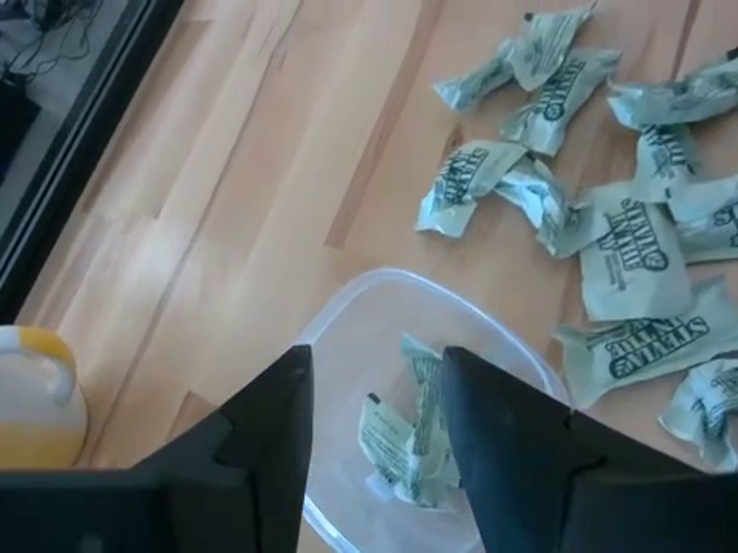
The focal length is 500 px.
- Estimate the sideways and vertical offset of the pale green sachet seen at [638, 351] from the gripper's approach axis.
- 9.5 centimeters to the right; 2.6 centimeters down
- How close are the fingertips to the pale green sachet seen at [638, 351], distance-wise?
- 11.3 centimeters
